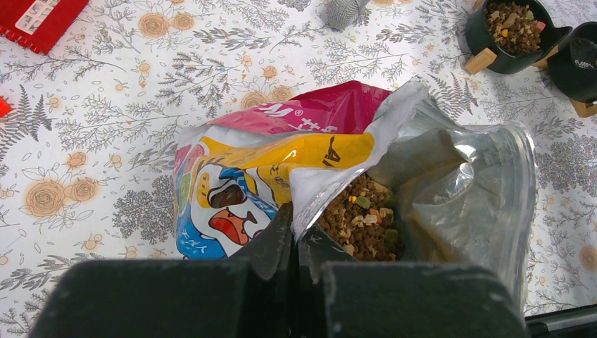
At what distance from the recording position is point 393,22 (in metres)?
0.490

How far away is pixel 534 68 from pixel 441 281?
65.4 cm

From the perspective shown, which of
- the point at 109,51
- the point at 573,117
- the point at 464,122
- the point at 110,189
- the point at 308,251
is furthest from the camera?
the point at 573,117

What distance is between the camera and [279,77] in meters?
0.438

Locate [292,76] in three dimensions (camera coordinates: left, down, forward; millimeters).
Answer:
(11, -140, 442)

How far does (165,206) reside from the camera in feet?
1.242

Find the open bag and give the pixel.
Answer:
(281, 151)

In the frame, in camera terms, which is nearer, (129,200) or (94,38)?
(129,200)

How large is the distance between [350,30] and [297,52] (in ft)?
0.316

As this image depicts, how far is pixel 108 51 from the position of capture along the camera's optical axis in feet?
1.328

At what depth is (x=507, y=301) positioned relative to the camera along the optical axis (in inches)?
1.25

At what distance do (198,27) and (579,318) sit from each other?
695mm

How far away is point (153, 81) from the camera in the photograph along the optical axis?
1.334 feet

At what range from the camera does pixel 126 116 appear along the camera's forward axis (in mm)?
392

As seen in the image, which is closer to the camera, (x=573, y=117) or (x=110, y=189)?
(x=110, y=189)

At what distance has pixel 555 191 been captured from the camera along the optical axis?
0.478 meters

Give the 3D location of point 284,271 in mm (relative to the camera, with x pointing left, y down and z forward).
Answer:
(4, 24, 73)

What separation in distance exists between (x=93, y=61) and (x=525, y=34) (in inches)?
24.98
